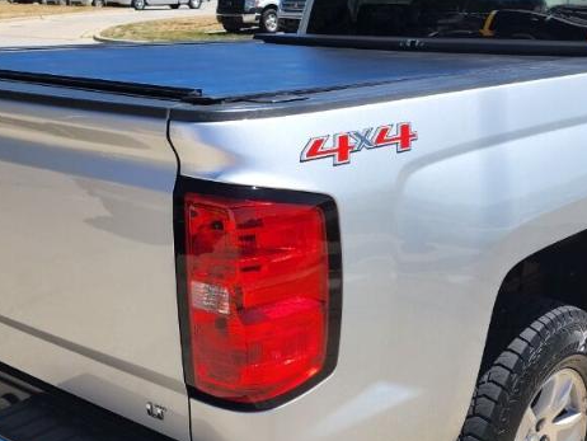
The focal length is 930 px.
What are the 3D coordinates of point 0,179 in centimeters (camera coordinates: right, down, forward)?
(-67, -9, 217)

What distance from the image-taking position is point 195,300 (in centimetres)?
182

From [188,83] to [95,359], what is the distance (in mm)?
786

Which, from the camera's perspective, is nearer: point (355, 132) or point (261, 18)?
point (355, 132)

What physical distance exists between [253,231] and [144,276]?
0.91 feet

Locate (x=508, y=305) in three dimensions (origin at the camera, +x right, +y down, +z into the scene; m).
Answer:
(0.61, 0.24, 2.60)

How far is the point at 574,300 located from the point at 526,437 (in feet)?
2.15

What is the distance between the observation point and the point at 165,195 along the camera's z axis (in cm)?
182

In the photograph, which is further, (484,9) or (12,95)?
(484,9)

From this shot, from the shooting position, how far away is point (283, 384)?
184cm

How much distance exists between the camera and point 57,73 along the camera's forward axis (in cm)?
256

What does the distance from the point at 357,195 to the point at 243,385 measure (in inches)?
17.4

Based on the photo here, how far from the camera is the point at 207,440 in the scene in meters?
1.89

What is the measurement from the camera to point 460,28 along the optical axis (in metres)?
4.03

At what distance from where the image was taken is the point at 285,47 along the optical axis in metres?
4.32

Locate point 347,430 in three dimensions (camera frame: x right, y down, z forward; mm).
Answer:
(115, 445, 1958)

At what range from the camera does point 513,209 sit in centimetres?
224

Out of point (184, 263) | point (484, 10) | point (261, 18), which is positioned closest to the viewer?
point (184, 263)

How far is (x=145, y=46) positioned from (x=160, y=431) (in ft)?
7.92

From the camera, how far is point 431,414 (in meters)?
2.14

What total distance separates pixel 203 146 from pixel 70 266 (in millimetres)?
513

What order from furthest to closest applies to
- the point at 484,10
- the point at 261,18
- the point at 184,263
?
the point at 261,18, the point at 484,10, the point at 184,263

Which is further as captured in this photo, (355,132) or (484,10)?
(484,10)
